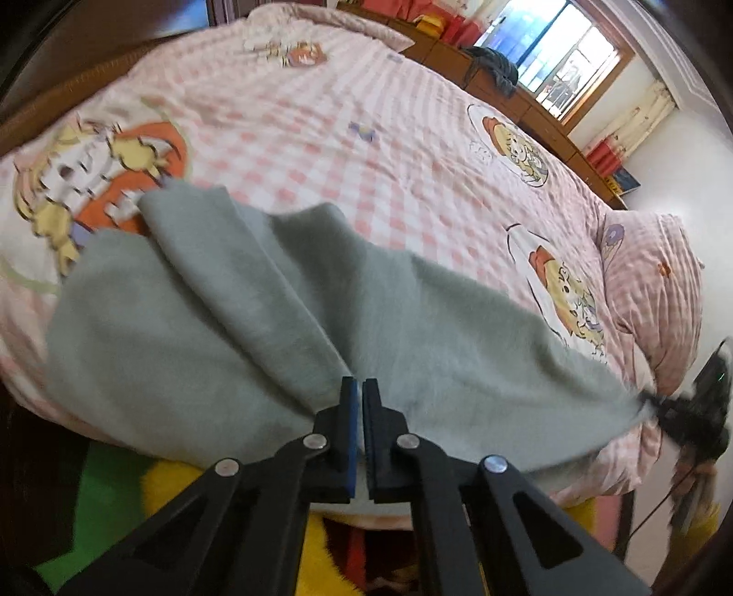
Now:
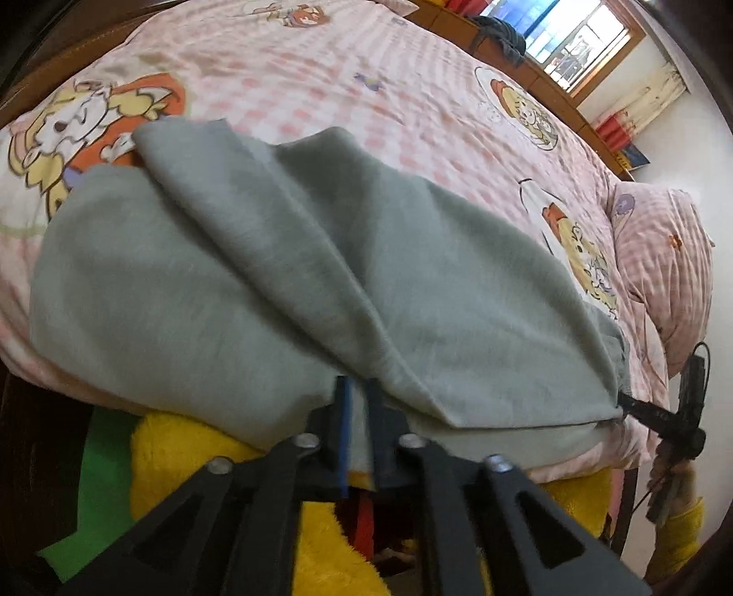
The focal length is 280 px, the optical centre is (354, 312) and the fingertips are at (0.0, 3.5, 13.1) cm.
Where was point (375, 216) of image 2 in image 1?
[361, 299]
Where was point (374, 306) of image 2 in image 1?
[359, 383]
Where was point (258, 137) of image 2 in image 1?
[255, 205]
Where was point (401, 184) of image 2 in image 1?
[386, 262]
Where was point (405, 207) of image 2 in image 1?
[388, 286]
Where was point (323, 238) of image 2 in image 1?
[315, 326]
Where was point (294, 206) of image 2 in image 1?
[290, 293]
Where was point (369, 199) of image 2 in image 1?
[356, 283]
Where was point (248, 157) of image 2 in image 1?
[247, 235]
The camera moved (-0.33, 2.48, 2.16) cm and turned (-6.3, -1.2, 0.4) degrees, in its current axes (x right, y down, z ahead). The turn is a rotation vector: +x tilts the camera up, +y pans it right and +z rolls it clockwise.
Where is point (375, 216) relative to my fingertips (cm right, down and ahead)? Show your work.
Match in image 1: (361, 299)
Lens distortion: too large to triangulate
Estimated depth ≈ 14.9 cm
Right of the camera ≈ 1.2 cm
Down from the camera ≈ -5.4 cm
Offset = (right, down, depth) - fingertips = (1.2, -5.4, 14.9) - (0.0, 3.5, 13.1) = (1.2, -8.9, 1.8) cm
Between the fingers? no
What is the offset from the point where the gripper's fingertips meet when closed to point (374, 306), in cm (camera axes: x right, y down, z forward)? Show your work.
Match in image 1: (359, 383)
Lens distortion: small
Corrected for the turn = (359, 383) rotated by (6.3, 1.2, -0.4) degrees = (365, 351)
Shift in y = 351 - 306 = 45 px
Pixels from centre = 351 - 312 = 39 px
Depth = (focal length · move down - pixels from centre · move ahead) / shift = (280 · 2.48 - 39 · 2.16) / 45 = (694.4 - 84.24) / 45 = 610.16 / 45 = 13.6 cm
Right of the camera = (x - centre x) · depth / focal length = (374 - 354) · 13.6 / 280 = 1.0 cm
Down from the camera = (y - centre y) · depth / focal length = (306 - 312) · 13.6 / 280 = -0.3 cm
Offset = (right, down, depth) - fingertips = (1.0, -0.3, 13.6) - (0.0, 3.5, 13.1) = (1.0, -3.8, 0.5) cm
Between the fingers? no
